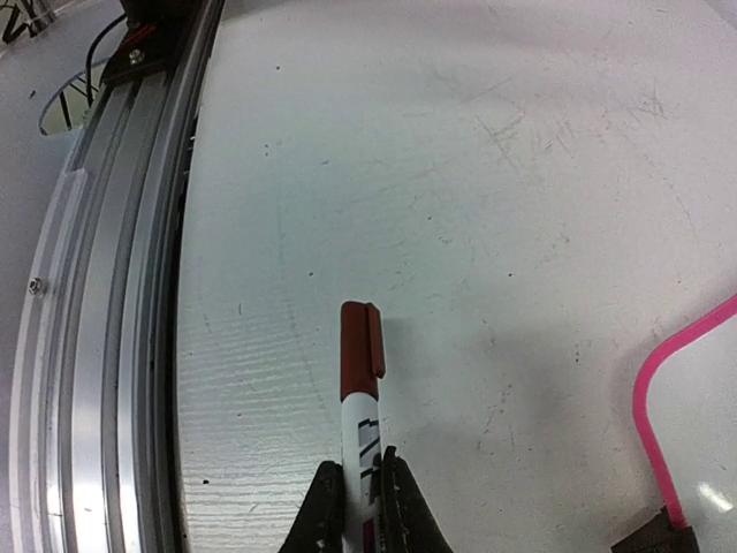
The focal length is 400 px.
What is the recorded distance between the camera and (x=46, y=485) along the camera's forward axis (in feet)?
0.435

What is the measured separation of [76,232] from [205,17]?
234mm

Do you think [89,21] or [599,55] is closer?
[599,55]

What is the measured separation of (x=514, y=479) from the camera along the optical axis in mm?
140

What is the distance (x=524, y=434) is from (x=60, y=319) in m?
0.233

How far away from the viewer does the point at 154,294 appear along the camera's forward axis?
0.180 m

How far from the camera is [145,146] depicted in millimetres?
218

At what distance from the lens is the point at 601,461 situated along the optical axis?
0.456 feet

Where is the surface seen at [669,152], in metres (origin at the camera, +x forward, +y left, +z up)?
(0.211, -0.217, 0.088)

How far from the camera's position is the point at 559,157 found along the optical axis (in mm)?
209

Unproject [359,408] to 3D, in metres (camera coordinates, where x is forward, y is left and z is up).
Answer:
(0.101, 0.000, -0.034)

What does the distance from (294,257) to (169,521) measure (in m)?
0.136

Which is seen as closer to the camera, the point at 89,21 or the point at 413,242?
the point at 413,242

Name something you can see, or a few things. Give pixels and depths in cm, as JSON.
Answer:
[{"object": "dark red cap", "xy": [361, 340], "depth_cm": 12.4}, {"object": "marker", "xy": [361, 426], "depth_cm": 9.6}]

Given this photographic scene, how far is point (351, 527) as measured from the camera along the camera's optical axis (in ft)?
0.244

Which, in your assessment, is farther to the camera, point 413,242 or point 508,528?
point 413,242

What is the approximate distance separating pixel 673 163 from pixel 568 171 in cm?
9.5

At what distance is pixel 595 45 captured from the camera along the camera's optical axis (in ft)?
0.871
